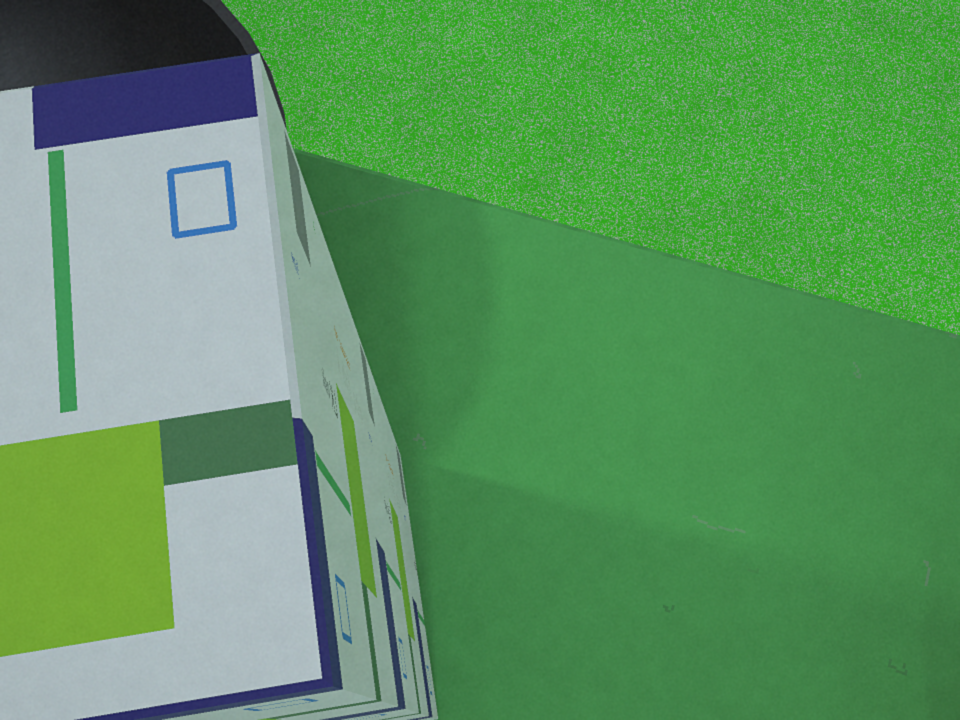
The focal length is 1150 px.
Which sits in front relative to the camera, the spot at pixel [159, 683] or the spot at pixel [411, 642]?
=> The spot at pixel [159, 683].
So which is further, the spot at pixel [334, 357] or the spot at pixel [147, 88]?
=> The spot at pixel [334, 357].
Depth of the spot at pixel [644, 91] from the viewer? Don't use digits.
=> One hundred twenty-five centimetres.
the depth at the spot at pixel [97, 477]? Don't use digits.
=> Eleven centimetres.
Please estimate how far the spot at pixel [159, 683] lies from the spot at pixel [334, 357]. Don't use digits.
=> Six centimetres.
